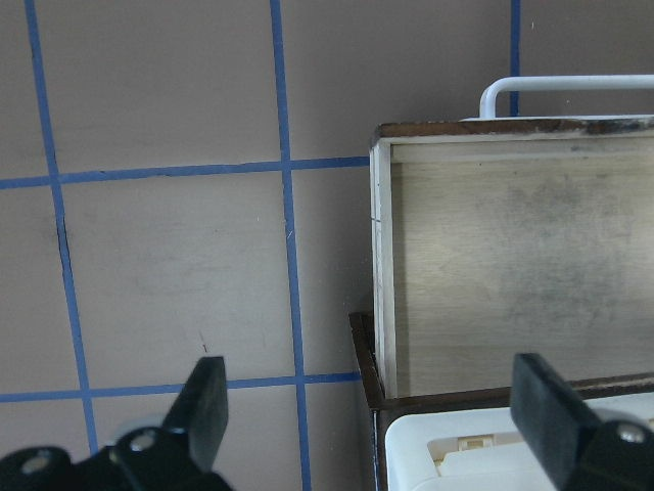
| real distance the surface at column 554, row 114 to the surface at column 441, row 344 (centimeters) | 28.0 |
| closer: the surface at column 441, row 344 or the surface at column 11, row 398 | surface at column 441, row 344 |
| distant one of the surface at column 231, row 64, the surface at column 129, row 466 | surface at column 231, row 64 |
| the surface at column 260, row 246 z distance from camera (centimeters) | 51.1 |
